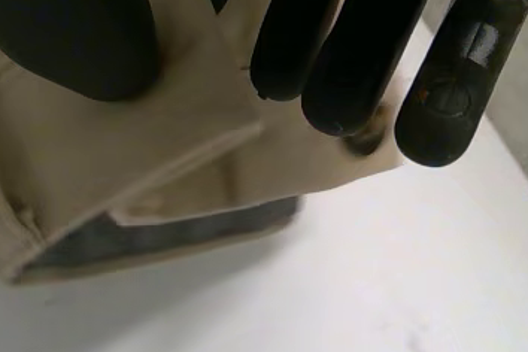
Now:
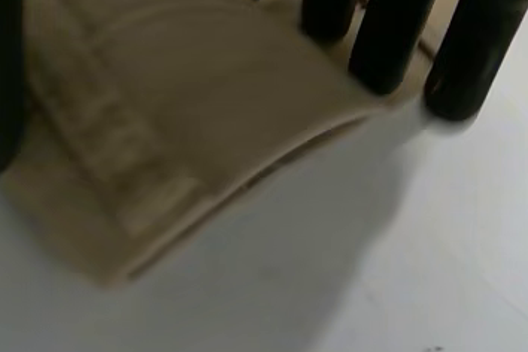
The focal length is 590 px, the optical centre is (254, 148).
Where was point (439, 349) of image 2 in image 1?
out of view
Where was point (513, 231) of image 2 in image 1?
out of view
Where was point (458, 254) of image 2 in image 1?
out of view
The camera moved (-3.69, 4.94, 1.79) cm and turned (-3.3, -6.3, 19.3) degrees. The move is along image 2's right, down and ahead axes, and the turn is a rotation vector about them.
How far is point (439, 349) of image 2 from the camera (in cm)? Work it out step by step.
Match in image 1: out of view, so can't triangulate
Estimated depth ≈ 14.1 cm
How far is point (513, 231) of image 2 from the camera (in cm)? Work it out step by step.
Match in image 1: out of view, so can't triangulate
Estimated depth ≈ 18.7 cm
